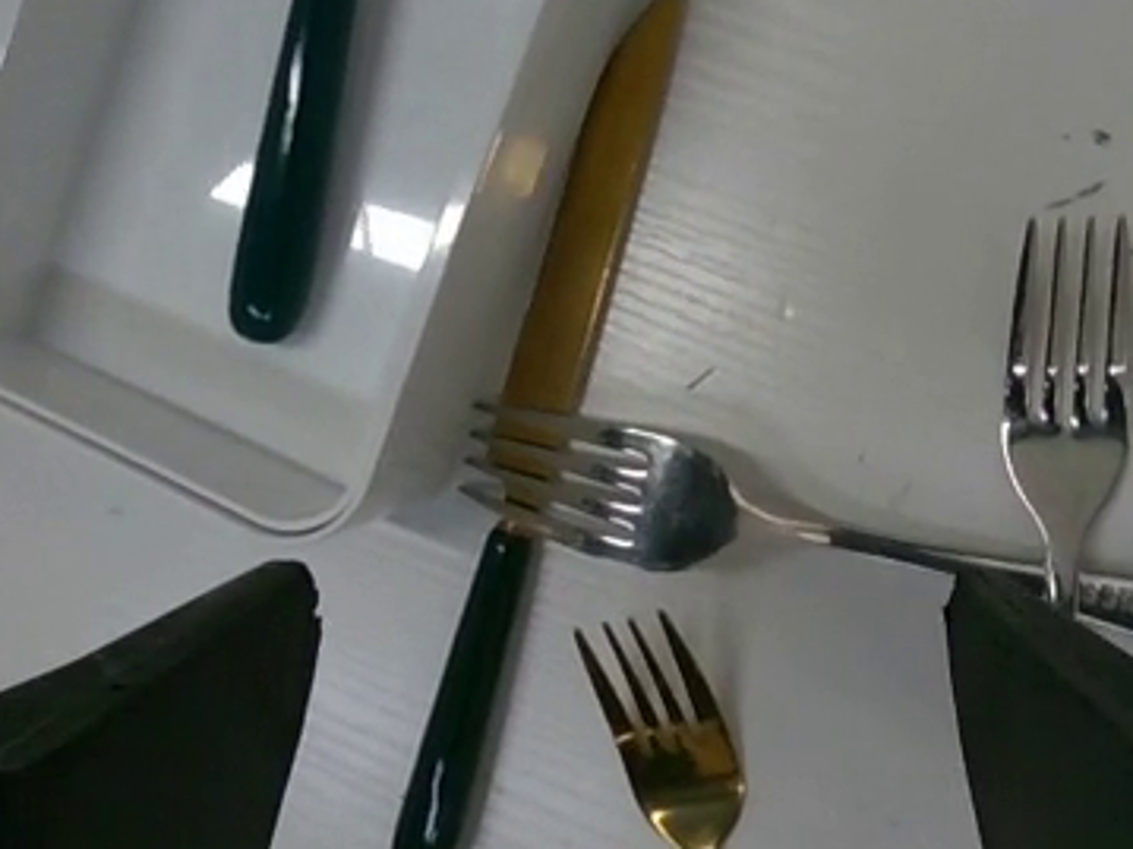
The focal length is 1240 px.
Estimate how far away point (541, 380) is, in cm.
25.6
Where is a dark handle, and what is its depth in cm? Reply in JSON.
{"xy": [301, 127], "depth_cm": 24.8}
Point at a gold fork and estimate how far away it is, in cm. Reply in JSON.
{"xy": [680, 752], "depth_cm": 25.6}
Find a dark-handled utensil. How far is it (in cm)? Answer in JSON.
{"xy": [623, 121], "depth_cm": 24.8}
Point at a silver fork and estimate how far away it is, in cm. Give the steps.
Pixel: (1065, 430)
Edges: (1005, 415), (1128, 415)
Apparent span = 1128 - 1005 = 123 px
Physical span: about 2.3 cm
Depth = focal length * physical span / apparent span = 1240 * 2.3 / 123 = 23.2 cm
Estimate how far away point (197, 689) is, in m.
0.11
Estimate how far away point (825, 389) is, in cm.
24.6
